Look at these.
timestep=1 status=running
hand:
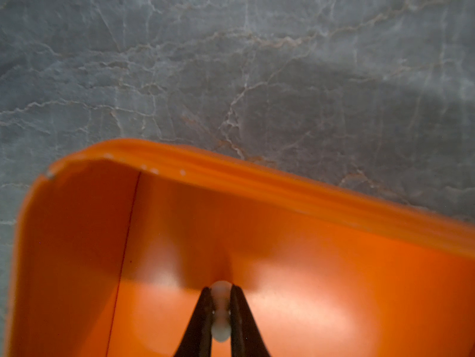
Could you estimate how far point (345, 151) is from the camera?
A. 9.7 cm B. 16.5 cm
A
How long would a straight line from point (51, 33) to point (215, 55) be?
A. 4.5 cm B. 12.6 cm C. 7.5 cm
C
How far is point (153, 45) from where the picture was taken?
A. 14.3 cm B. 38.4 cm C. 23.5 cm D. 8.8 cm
D
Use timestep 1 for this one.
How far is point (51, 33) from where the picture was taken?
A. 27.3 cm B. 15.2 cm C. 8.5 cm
C
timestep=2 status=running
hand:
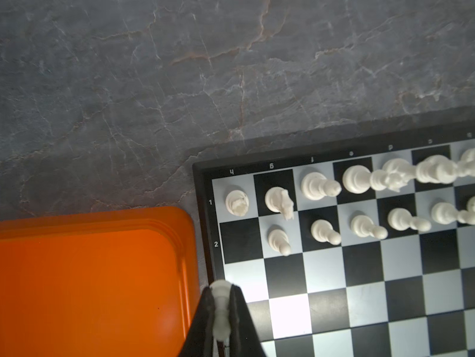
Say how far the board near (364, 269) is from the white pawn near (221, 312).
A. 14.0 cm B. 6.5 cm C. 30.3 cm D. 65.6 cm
A
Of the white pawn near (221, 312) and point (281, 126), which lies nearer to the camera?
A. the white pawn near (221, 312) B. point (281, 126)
A
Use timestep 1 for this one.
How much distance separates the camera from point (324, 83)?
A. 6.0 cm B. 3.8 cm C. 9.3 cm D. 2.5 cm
C
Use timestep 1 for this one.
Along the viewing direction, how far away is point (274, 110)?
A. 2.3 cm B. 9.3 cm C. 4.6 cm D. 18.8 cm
B
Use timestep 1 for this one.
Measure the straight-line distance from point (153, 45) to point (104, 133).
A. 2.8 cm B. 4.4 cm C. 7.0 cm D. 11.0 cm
B
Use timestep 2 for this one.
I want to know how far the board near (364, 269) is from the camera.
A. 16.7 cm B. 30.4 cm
A
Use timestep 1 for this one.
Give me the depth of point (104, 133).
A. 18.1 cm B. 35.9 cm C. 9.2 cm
C
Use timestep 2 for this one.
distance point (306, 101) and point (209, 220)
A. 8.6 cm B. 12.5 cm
B
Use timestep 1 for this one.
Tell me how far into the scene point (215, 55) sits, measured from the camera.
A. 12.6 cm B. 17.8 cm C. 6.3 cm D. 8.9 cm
D
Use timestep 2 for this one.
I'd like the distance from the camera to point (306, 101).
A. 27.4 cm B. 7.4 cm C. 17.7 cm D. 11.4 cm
C
